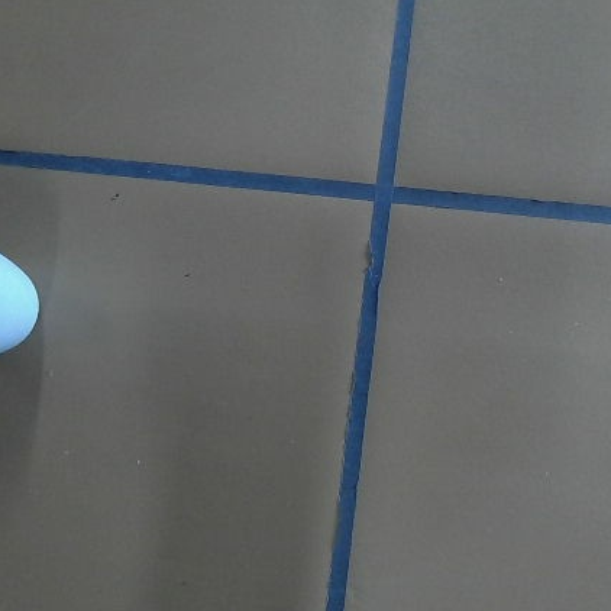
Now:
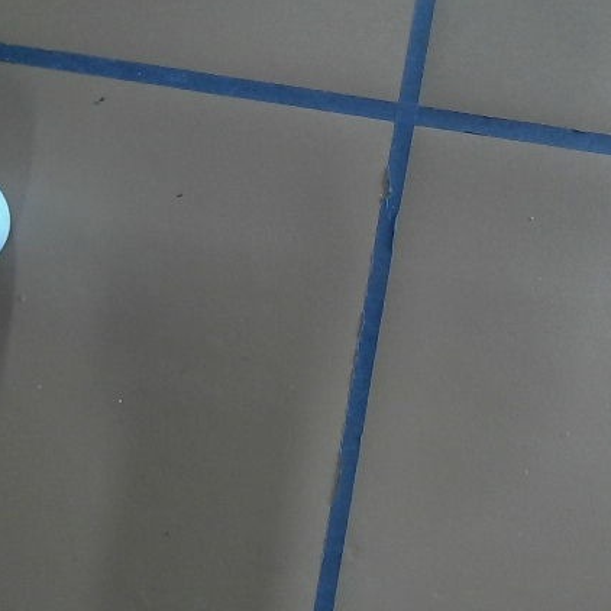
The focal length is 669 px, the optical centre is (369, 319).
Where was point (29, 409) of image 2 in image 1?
[57, 473]
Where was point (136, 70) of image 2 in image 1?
[146, 169]
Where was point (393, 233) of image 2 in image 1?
[377, 299]
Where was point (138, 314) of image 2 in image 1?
[153, 383]
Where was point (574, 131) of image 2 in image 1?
[532, 200]
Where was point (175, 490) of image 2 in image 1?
[190, 542]
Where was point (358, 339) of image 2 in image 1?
[350, 396]
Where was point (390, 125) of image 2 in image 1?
[369, 204]
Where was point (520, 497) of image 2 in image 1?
[506, 535]
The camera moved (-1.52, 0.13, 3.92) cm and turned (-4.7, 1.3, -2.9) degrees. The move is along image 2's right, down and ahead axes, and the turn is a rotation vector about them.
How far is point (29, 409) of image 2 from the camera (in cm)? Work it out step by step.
Same point in image 1: (57, 473)
Lens distortion: small
Without the rotation = (57, 473) rotated by (4.7, -1.3, 2.9) degrees = (37, 401)
Shift in x = 37 - 29 = 8 px, too small to triangulate
Depth ≈ 35.3 cm
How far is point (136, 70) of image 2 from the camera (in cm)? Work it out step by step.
Same point in image 1: (146, 169)
Lens distortion: small
Without the rotation = (146, 169) rotated by (4.7, -1.3, 2.9) degrees = (133, 97)
Shift in y = 97 - 70 = 27 px
Pixels from centre = 97 - 319 = -222 px
Depth = (focal length × move down - pixels from centre × move ahead) / shift = (669 × 0.13 - (-222) × 3.92) / 27 = (86.97 - (-870.24)) / 27 = 957.21 / 27 = 35.5 cm
